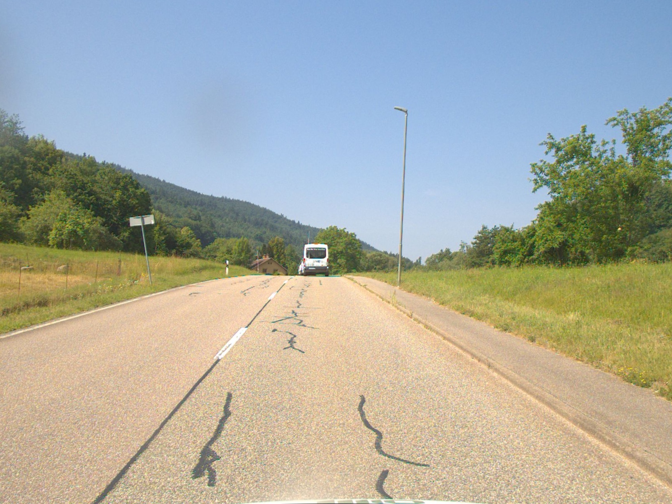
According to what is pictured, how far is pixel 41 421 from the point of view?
600 cm

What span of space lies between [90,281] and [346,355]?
760 inches

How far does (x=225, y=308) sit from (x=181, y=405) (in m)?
11.3

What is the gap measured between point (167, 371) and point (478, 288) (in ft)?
45.2

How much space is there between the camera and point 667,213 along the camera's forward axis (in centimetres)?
2714

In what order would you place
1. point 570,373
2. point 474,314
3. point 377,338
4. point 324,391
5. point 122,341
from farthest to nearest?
point 474,314 > point 377,338 > point 122,341 > point 570,373 > point 324,391

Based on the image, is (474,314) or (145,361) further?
(474,314)

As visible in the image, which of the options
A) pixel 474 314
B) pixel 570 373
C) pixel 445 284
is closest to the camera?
pixel 570 373

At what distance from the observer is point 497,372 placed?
29.1 ft

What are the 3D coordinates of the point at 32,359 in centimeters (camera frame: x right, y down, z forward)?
(-410, 138, 916)

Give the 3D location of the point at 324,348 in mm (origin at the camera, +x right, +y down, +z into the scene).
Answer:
(-177, 1461, 10741)

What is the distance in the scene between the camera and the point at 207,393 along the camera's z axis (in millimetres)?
7270

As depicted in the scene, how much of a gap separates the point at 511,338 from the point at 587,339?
6.73 ft

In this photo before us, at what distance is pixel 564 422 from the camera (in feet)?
20.7

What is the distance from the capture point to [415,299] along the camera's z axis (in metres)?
21.6

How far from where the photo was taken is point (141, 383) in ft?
25.6

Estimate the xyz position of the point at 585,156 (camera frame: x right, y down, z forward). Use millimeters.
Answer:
(10236, -3726, 27801)

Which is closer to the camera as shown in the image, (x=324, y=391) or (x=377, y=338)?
(x=324, y=391)

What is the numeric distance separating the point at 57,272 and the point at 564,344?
81.1ft

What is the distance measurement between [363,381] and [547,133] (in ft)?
72.7

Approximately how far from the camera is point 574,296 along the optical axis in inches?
565

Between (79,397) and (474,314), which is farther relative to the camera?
(474,314)

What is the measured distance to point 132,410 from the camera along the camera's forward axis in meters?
6.52
